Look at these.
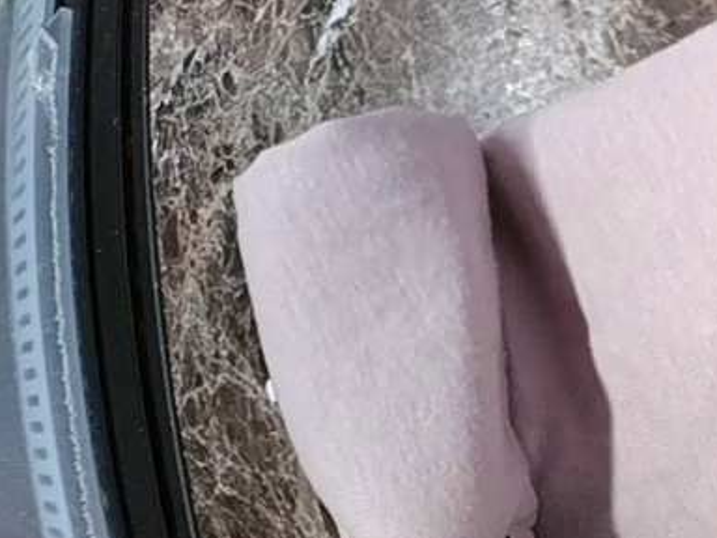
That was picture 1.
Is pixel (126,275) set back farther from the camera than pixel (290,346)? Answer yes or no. Yes
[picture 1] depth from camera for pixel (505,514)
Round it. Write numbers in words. Seven centimetres
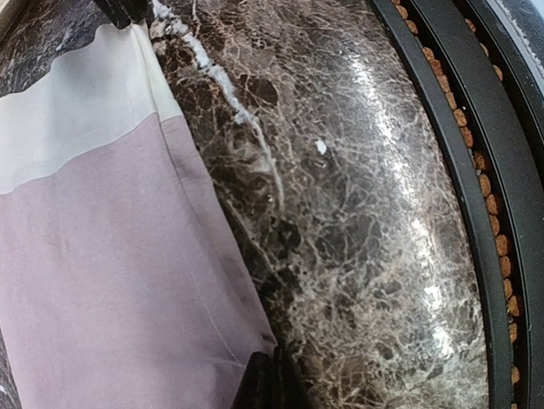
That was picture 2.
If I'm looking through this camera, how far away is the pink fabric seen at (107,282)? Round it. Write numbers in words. Eleven centimetres
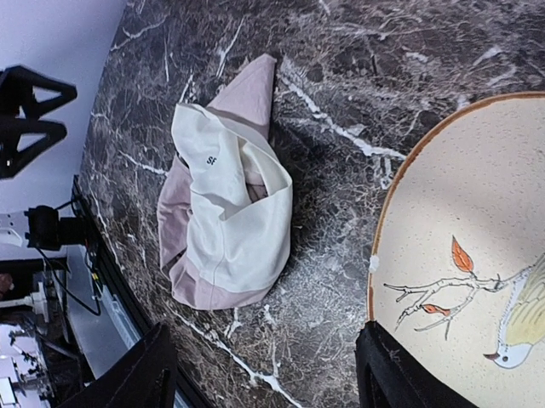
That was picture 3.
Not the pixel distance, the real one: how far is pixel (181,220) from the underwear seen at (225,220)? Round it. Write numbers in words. Eleven centimetres
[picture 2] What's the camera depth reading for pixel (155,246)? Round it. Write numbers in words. Eleven centimetres
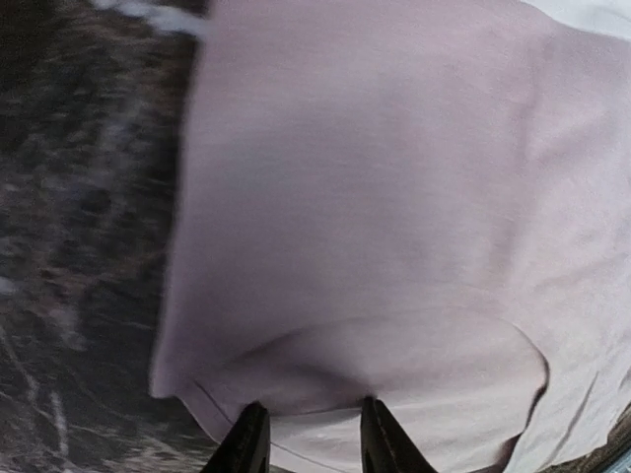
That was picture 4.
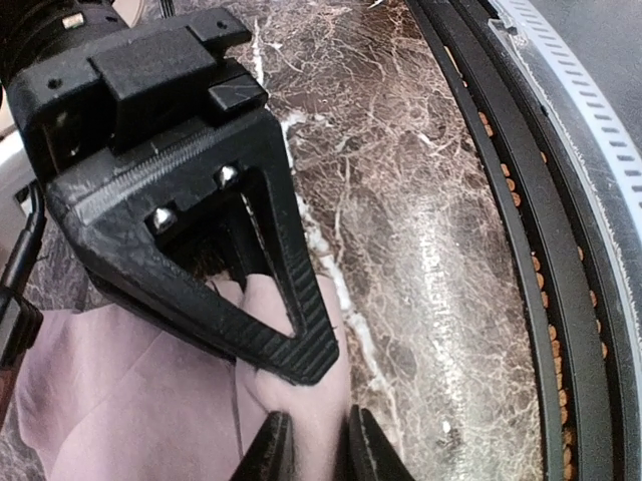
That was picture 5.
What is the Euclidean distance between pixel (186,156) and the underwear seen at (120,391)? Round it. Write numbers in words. Eleven centimetres
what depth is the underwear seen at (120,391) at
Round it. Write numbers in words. Twelve centimetres
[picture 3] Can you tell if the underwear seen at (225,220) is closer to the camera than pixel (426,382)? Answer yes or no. No
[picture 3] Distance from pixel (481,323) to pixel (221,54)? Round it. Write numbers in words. Thirty-three centimetres
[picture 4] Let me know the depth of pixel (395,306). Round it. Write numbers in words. Nine centimetres
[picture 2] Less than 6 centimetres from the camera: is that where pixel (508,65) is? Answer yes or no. No
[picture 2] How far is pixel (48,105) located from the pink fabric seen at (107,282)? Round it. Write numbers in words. Eleven centimetres
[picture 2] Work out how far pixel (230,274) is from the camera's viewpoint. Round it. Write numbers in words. Ten centimetres
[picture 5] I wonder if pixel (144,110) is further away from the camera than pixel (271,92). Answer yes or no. No
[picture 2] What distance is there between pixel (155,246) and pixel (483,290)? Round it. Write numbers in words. Twelve centimetres
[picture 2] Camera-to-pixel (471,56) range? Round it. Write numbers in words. Nine centimetres
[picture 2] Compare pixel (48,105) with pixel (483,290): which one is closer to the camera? Pixel (483,290)
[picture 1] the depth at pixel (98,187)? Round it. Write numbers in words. Twenty centimetres
